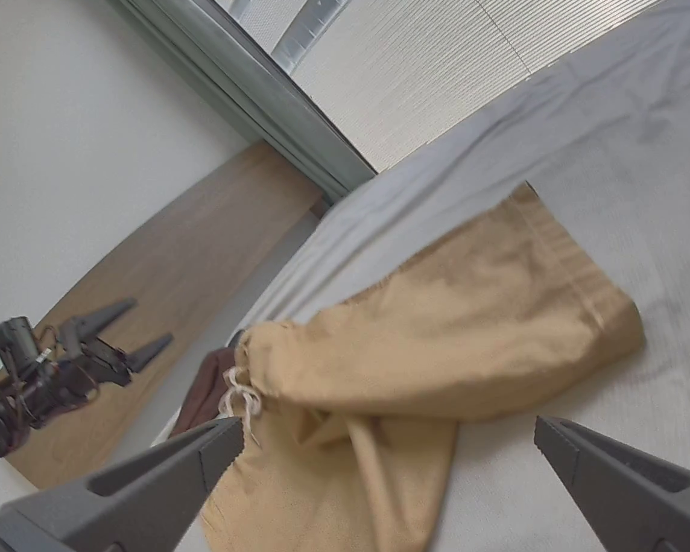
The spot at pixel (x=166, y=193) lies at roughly one hundred twelve centimetres from the camera.
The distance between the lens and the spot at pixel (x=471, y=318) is twenty-two centimetres.
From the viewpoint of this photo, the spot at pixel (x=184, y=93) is one hundred twenty-nine centimetres away.
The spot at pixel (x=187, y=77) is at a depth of one hundred twenty-eight centimetres.
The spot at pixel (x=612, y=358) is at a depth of twelve centimetres.
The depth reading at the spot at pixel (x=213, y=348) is ninety-nine centimetres.
